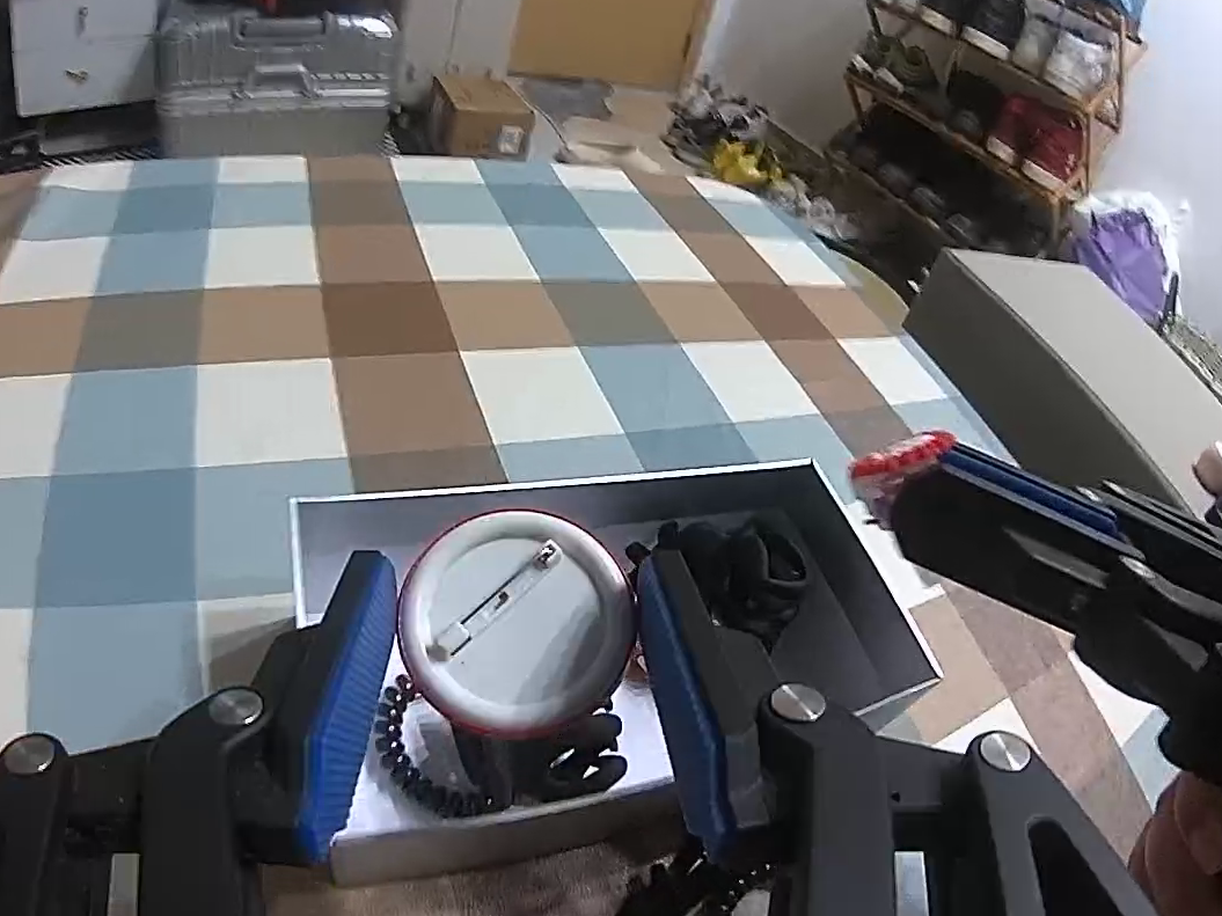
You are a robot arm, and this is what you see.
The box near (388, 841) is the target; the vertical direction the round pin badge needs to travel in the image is down.
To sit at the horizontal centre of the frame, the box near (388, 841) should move right.
